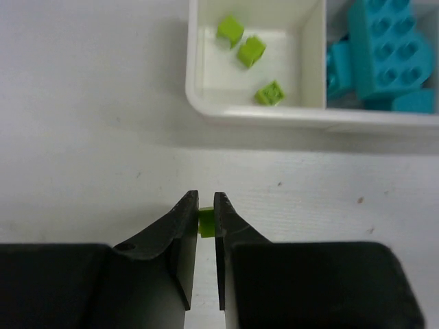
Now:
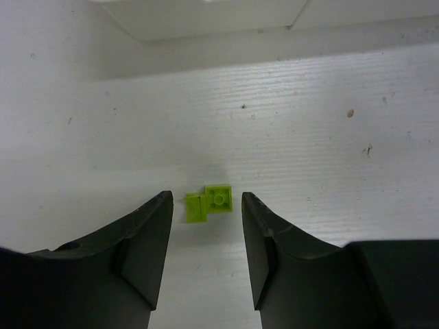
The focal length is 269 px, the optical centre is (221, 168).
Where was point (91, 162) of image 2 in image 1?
[152, 209]
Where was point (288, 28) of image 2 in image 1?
[323, 130]
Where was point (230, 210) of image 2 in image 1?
hidden
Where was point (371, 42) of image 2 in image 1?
[382, 148]
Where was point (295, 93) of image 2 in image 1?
[320, 179]
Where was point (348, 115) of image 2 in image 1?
[358, 201]
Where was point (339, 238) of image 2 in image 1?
hidden
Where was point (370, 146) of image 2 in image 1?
[373, 227]
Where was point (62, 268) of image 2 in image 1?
on the gripper
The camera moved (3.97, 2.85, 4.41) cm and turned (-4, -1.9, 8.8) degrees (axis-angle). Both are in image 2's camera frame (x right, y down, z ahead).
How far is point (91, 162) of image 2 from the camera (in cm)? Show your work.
Match in image 1: (152, 209)
Lens distortion: small
Corrected for the turn = (152, 209) rotated by (4, 1.9, -8.8) degrees = (168, 199)
Disparity in x = 168 - 91 = 77 px
Pixels from centre = 168 - 221 = -53 px
Depth = (focal length * move right - pixels from centre * move ahead) / disparity = (269 * 3.97 - (-53) * 4.41) / 77 = (1067.93 - (-233.73)) / 77 = 1301.66 / 77 = 16.9 cm
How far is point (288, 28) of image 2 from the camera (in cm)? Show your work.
Match in image 1: (323, 130)
Lens distortion: small
Corrected for the turn = (323, 130) rotated by (4, 1.9, -8.8) degrees = (326, 94)
Disparity in y = 94 - 28 = 66 px
Pixels from centre = 94 - 168 = -74 px
Depth = (focal length * move down - pixels from centre * move ahead) / disparity = (269 * 2.85 - (-74) * 4.41) / 66 = (766.65 - (-326.34)) / 66 = 1092.99 / 66 = 16.6 cm
